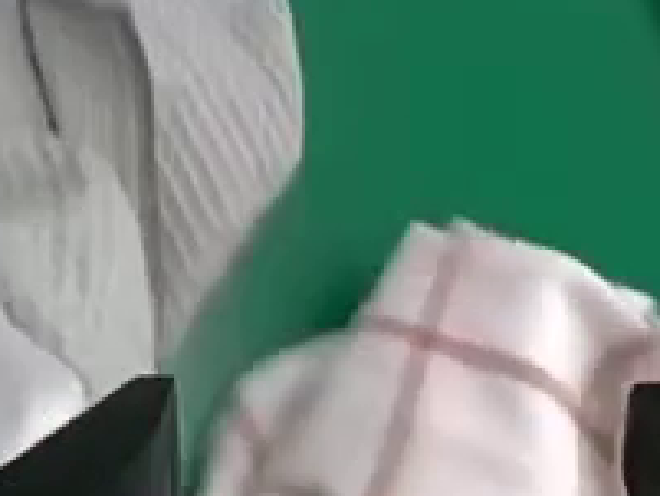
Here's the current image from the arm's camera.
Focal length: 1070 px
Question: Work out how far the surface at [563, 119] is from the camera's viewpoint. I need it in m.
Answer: 0.417 m.

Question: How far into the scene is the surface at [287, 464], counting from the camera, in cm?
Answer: 30.7 cm.

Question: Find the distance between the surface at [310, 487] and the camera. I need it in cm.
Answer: 30.0 cm.

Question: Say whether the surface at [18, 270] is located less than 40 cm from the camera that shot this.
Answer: Yes.

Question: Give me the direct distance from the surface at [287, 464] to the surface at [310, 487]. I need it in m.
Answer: 0.011 m.

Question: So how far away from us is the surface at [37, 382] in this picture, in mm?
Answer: 209 mm.

